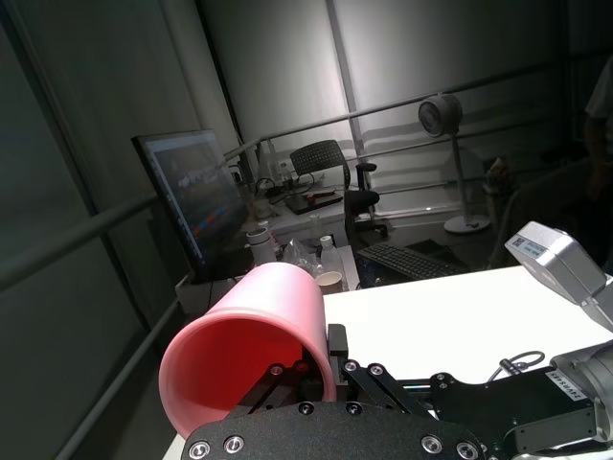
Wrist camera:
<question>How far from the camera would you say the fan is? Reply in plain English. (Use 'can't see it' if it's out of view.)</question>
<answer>The z-distance from the camera to the fan is 2.42 metres.</answer>
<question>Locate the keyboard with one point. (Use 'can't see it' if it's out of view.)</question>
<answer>x=413, y=260</answer>
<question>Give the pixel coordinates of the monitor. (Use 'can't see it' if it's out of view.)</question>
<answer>x=187, y=196</answer>
